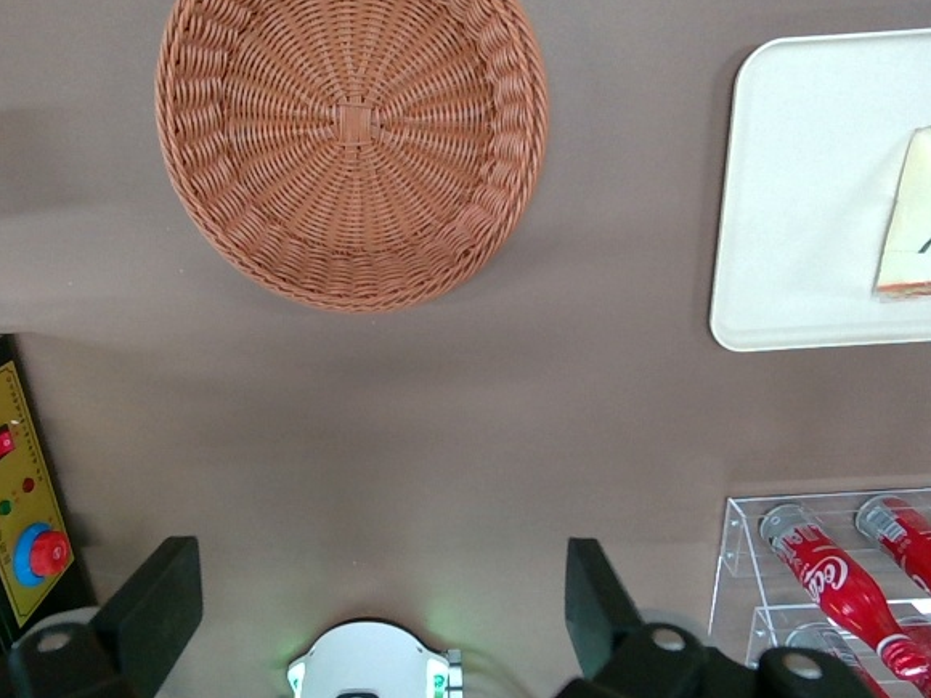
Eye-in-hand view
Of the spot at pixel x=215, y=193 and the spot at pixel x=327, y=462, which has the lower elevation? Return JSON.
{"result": "spot at pixel x=327, y=462"}
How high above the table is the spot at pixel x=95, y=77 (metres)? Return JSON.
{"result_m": 0.000}
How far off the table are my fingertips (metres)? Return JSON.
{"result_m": 0.415}
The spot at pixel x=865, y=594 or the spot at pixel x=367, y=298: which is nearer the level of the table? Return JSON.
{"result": "spot at pixel x=367, y=298"}
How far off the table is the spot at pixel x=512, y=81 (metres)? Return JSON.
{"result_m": 0.027}
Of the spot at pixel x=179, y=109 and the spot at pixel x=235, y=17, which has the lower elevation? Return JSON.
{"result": "spot at pixel x=235, y=17"}
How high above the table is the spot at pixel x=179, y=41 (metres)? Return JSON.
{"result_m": 0.047}
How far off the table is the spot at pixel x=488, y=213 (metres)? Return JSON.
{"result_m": 0.029}
